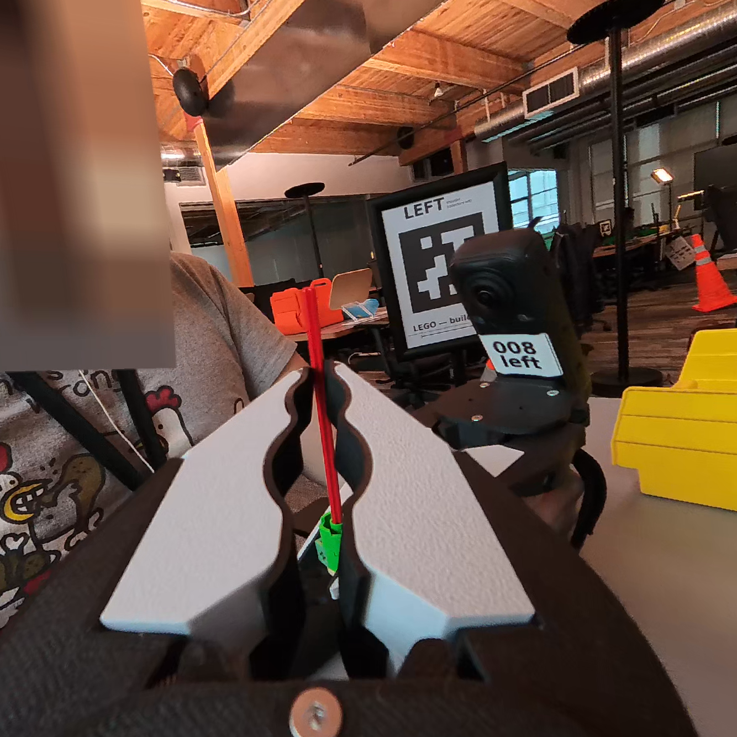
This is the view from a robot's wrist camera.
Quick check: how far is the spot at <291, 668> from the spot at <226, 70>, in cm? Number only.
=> 487.9
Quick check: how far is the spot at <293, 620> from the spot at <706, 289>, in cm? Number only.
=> 526.6
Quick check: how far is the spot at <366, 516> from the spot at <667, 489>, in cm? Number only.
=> 40.7
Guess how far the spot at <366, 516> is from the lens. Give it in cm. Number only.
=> 7.9
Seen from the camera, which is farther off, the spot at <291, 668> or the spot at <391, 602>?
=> spot at <291, 668>
